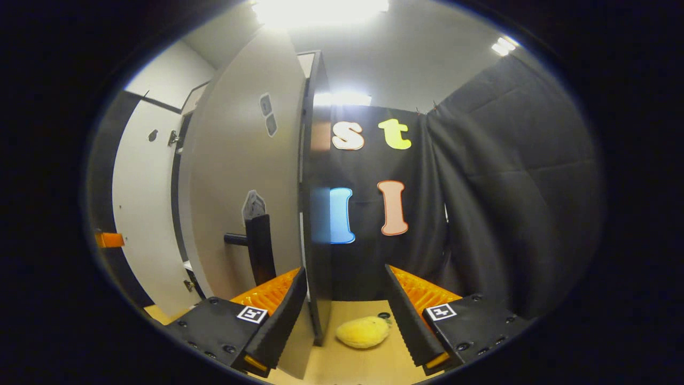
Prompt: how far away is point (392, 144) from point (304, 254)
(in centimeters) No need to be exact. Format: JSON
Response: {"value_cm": 89}

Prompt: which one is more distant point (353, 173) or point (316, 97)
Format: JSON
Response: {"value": "point (353, 173)"}

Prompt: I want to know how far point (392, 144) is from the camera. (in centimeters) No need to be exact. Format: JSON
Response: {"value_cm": 95}

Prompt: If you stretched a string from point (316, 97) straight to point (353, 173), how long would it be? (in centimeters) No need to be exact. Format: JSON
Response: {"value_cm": 55}

